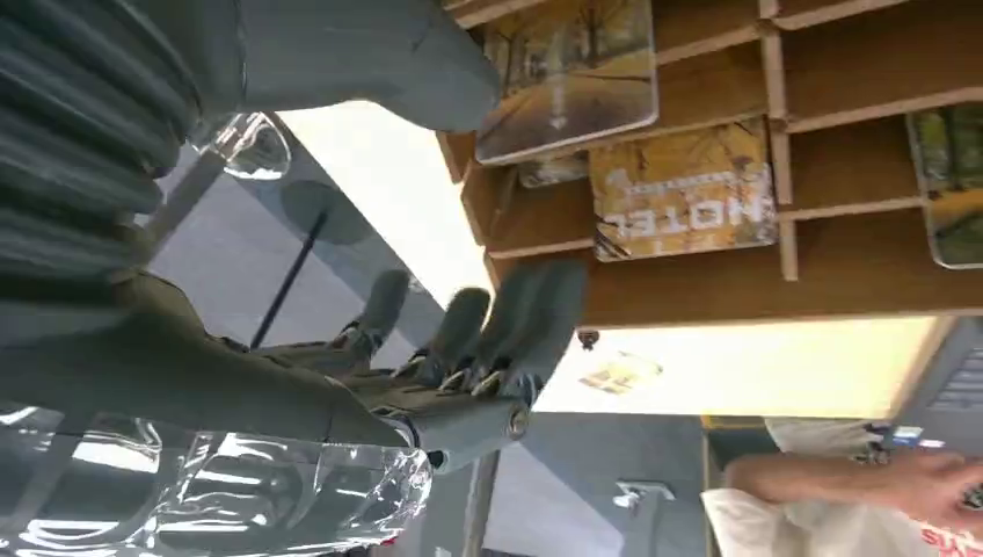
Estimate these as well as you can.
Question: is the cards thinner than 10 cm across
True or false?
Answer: true

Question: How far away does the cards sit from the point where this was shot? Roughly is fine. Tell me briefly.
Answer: Maybe 16 cm.

